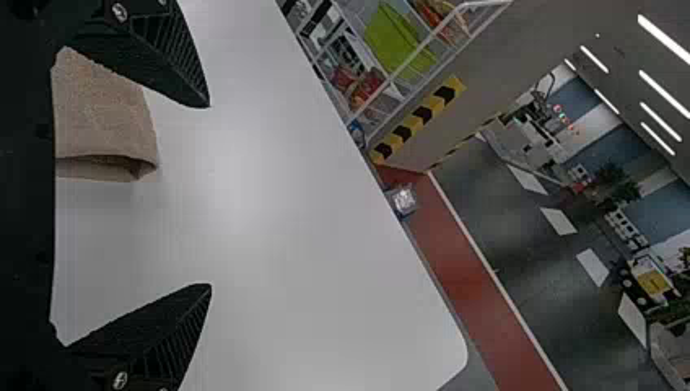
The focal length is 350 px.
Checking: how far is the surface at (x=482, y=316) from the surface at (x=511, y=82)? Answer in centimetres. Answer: Roughly 159.9 centimetres
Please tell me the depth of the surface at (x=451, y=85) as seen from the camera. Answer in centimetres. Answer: Roughly 219.0 centimetres
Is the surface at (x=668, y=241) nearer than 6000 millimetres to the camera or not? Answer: No
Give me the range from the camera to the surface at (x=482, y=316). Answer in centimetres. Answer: Roughly 227.2 centimetres
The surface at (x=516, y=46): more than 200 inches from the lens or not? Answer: No
